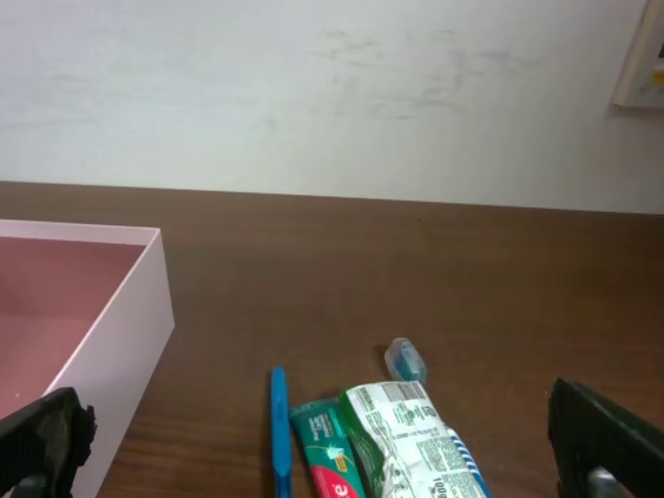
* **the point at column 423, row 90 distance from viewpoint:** 21.7 in
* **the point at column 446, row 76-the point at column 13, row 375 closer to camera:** the point at column 13, row 375
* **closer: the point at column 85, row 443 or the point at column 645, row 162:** the point at column 85, row 443
